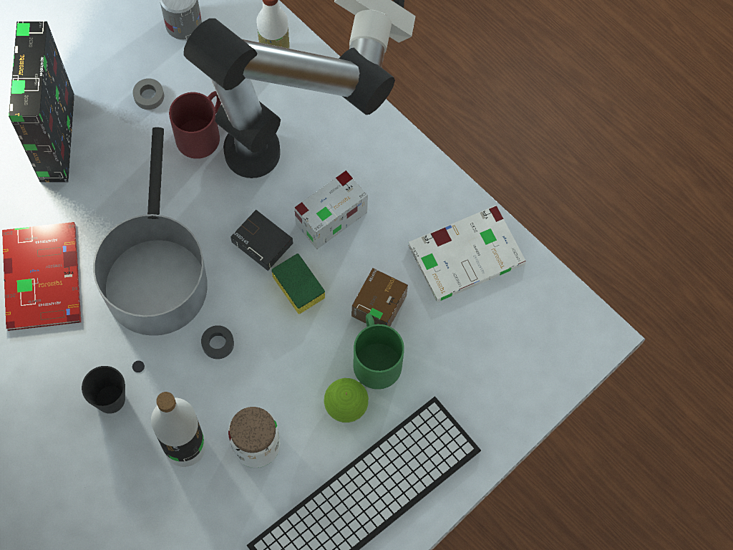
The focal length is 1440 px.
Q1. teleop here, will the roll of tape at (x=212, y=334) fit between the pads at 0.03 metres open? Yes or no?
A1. No.

